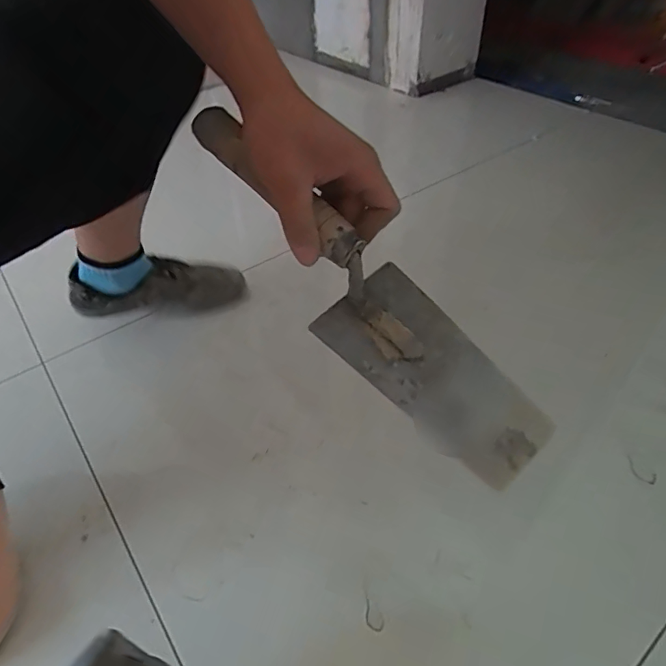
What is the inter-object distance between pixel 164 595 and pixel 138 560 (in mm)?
50

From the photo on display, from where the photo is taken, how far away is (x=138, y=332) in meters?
0.725

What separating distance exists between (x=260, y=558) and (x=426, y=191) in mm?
758

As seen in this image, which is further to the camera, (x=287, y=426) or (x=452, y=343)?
(x=287, y=426)

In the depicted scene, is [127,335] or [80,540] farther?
[127,335]

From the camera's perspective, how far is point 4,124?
0.380 meters

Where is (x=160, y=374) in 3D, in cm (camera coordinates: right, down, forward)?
(-25.8, 6.3, 70.7)

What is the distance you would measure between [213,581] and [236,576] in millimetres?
24

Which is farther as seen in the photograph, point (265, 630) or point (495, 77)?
point (495, 77)

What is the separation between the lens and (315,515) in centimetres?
53.6

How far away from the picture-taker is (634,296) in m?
0.755

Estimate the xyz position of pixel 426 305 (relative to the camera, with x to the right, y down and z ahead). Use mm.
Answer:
(72, -21, 361)

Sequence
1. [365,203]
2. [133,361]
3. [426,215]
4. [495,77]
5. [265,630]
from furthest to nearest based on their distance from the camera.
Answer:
1. [495,77]
2. [426,215]
3. [133,361]
4. [265,630]
5. [365,203]

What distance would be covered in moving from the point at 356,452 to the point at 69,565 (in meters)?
0.328

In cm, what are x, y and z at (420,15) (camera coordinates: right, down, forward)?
(19.8, -71.8, 107.3)

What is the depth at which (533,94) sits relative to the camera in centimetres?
116.9

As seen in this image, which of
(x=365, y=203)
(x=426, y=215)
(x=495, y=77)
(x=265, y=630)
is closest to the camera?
(x=365, y=203)

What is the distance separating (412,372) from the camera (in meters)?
0.339

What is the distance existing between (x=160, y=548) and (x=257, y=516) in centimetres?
10.7

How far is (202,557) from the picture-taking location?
0.502 m

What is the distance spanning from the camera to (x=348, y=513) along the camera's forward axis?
534 mm

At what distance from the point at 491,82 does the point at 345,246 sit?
1.149m

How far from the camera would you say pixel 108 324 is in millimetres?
723
